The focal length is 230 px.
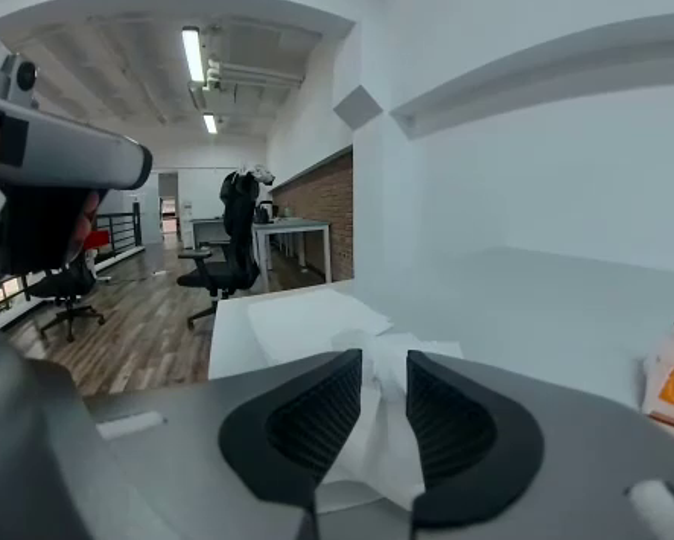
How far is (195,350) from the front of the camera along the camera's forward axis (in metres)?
1.682

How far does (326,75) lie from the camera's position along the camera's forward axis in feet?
6.613

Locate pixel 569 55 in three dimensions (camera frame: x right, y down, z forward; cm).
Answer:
(74.2, -71.0, 31.1)

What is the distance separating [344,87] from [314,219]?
2031 mm

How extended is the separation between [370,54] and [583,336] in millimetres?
1576

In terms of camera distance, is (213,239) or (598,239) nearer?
(598,239)

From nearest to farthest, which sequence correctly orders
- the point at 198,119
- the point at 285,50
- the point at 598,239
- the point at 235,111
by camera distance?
the point at 598,239 → the point at 285,50 → the point at 235,111 → the point at 198,119

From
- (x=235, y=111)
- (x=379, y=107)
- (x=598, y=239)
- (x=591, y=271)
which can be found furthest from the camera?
(x=235, y=111)

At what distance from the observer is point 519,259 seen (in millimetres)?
584

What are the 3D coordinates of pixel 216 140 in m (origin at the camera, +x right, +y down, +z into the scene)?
(-3.465, -3.411, 5.609)

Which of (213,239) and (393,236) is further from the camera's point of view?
(213,239)

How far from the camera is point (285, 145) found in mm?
3905

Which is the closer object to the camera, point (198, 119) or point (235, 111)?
point (235, 111)

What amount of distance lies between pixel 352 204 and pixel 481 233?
1.404m

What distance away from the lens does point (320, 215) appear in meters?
2.926

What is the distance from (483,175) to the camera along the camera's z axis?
820mm

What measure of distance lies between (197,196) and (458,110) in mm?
6813

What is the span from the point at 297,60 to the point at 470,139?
3337 mm

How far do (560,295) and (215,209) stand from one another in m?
7.146

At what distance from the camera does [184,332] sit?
1.927m

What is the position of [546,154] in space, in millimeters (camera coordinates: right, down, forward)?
(741, -406, 542)

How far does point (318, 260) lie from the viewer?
3.091 m

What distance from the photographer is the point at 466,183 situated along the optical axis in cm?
91.3
